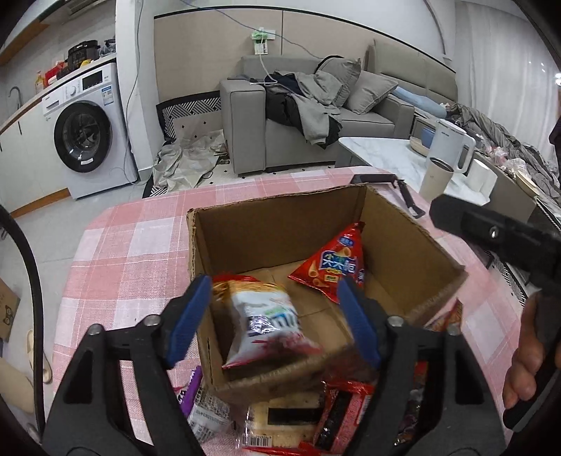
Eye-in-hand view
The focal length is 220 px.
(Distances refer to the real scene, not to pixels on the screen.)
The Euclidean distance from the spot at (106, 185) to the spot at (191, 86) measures 47.9 inches.
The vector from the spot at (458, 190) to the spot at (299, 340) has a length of 43.4 inches.
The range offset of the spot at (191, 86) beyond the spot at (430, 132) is 27.4 inches.
